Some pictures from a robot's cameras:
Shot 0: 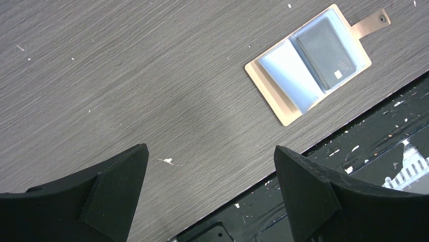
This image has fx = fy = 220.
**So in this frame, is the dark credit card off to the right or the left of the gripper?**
right

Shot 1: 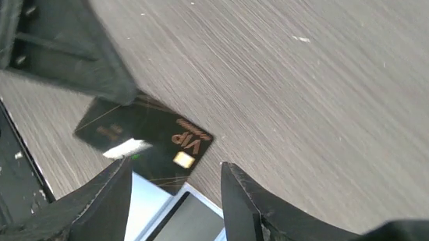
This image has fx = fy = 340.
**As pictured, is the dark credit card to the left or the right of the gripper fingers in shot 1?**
left

